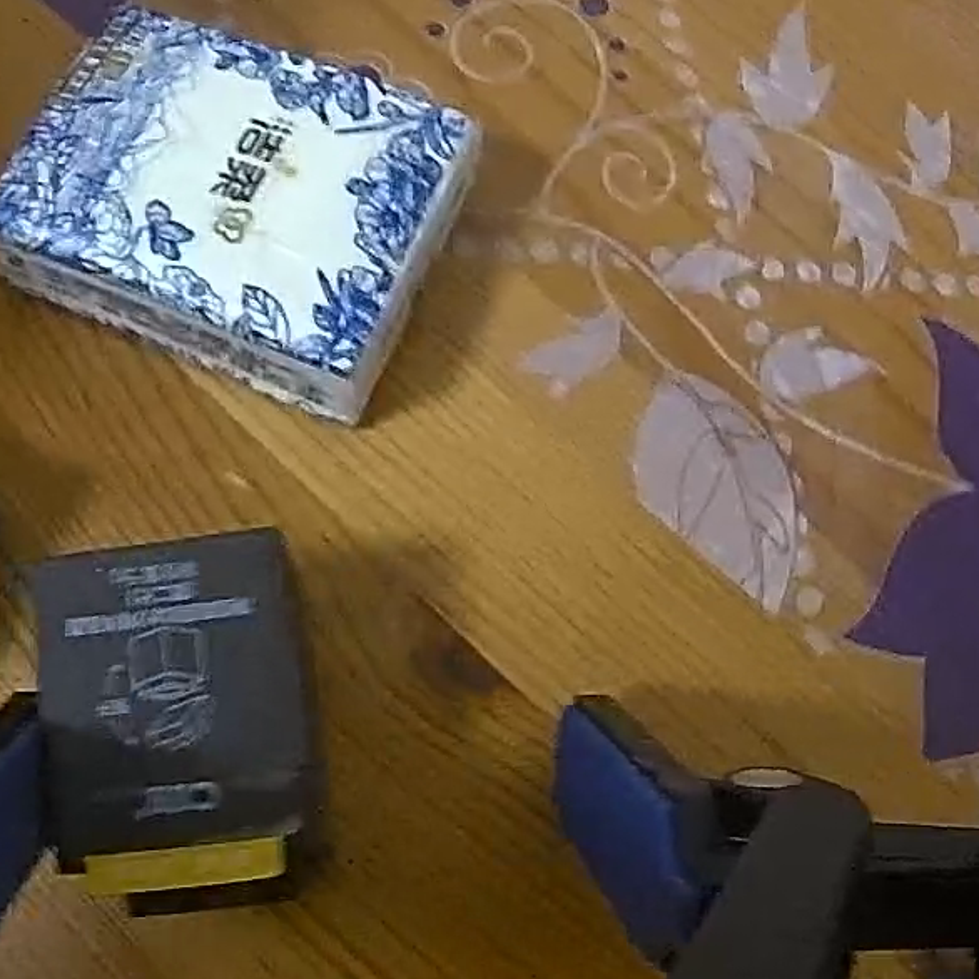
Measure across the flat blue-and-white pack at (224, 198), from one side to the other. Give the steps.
Real size ≈ 4.9 cm
Edges: (161, 346), (287, 51)
Size in the image = √((287 − 161)² + (346 − 51)²) = 321 px
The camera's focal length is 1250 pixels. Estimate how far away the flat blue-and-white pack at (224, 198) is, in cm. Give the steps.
Distance = focal length × real size ÷ size in the image = 1250 × 4.9 ÷ 321 = 19.1 cm
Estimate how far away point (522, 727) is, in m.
0.171
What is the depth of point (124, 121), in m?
0.182
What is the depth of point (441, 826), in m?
0.167
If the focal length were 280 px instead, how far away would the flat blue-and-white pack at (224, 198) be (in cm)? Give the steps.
Distance = focal length × real size ÷ size in the image = 280 × 4.9 ÷ 321 = 4.3 cm
